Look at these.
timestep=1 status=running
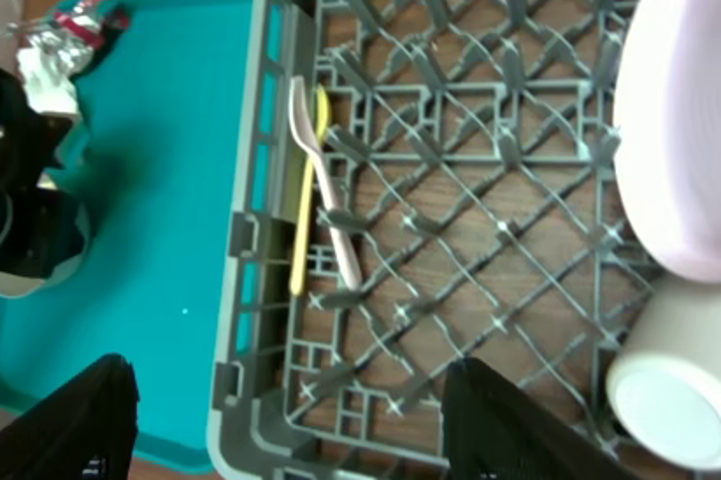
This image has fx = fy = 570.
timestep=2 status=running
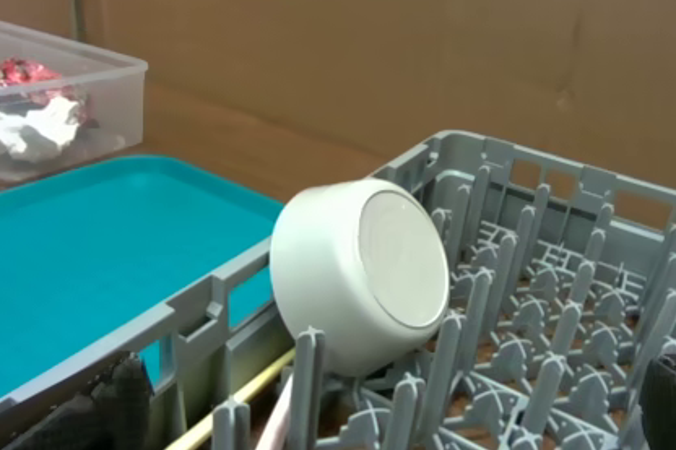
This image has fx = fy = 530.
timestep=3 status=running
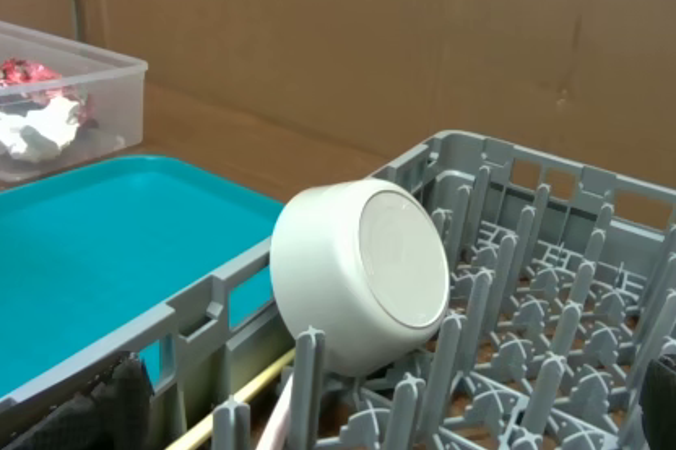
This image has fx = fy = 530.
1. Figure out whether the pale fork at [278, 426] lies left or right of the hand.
left
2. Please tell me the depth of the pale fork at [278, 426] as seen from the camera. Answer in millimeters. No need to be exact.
262mm
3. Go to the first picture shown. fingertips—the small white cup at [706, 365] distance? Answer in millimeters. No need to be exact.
236mm
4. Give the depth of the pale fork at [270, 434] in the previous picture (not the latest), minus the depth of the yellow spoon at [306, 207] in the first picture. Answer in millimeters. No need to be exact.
-164mm
